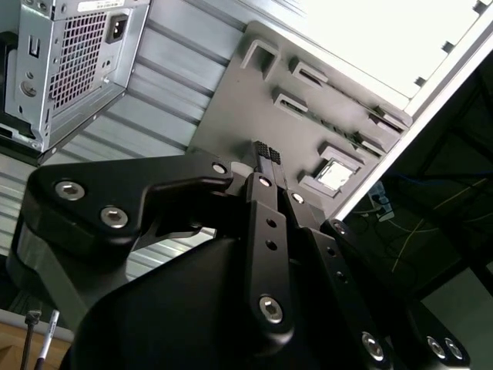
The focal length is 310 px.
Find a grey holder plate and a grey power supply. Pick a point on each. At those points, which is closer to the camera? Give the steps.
Grey holder plate: at (276, 92), depth ≈ 33.5 cm
Grey power supply: at (69, 50), depth ≈ 22.1 cm
Comparison: 22.1 < 33.5
Closer: grey power supply
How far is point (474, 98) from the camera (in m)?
1.13
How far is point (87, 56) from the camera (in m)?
0.25
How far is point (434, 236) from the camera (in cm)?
153.8
